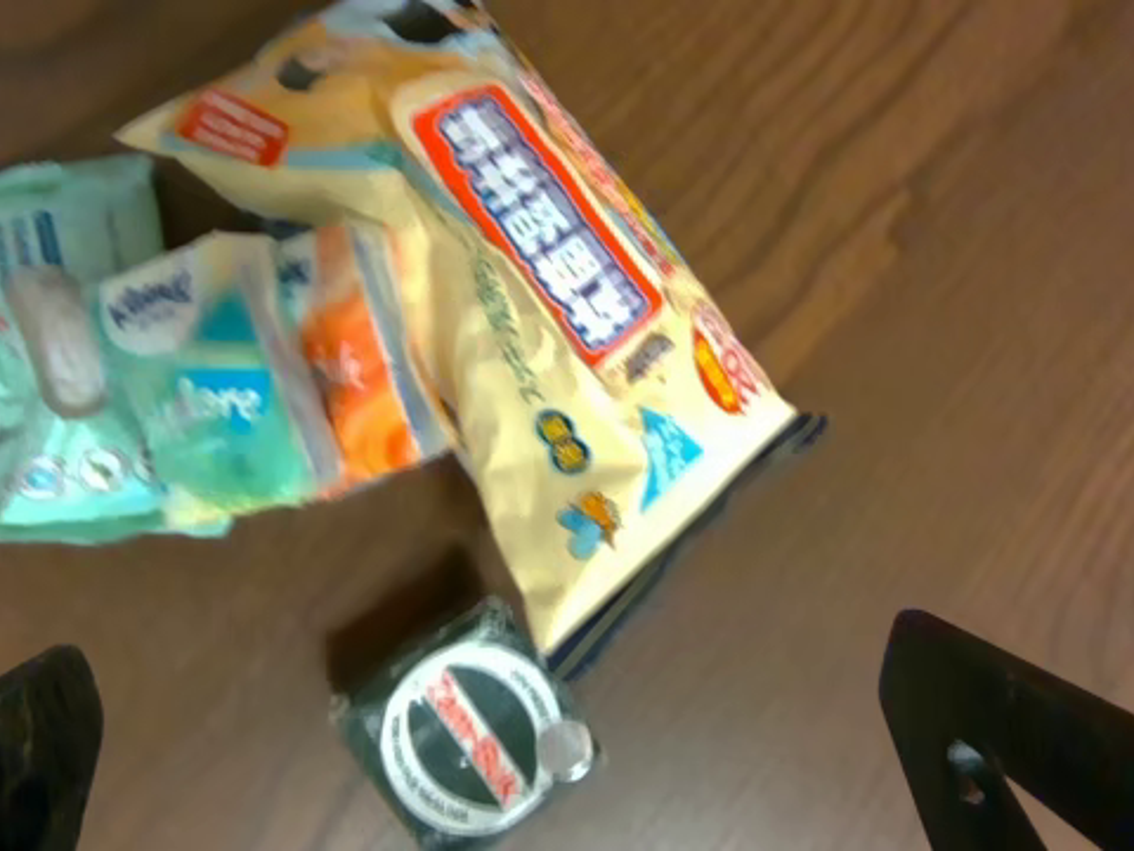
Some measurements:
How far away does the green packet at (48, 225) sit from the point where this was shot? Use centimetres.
22.7 cm
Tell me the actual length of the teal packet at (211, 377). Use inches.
2.8 in
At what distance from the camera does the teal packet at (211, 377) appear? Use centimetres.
20.5 cm
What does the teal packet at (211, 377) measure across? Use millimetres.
50 mm
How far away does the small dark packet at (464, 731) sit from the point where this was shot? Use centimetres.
23.8 cm
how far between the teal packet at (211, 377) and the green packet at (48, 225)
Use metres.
0.076 m
